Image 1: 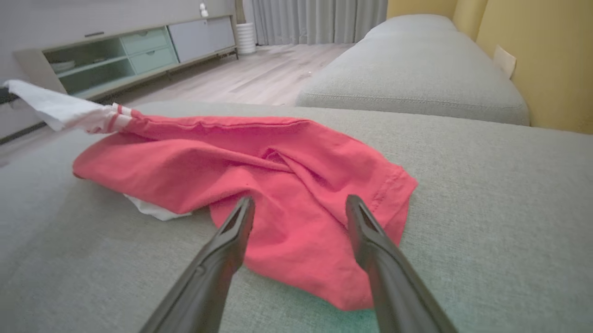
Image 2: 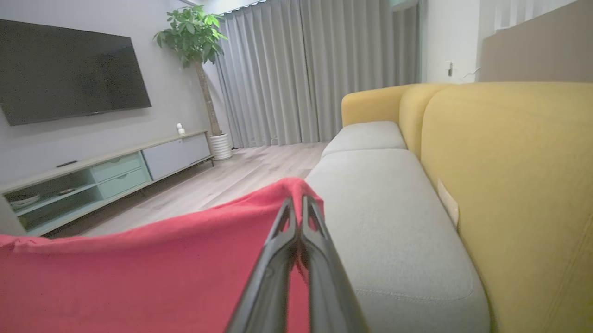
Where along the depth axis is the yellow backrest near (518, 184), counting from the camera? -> 37.3 centimeters
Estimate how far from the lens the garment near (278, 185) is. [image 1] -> 18.8 centimeters
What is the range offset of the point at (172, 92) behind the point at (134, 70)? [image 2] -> 58.9 centimeters
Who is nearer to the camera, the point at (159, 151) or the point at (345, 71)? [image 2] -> the point at (159, 151)
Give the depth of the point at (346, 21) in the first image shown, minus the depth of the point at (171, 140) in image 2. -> 68.7 centimeters
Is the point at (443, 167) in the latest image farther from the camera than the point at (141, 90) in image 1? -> no
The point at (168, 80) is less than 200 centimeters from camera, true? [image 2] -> no
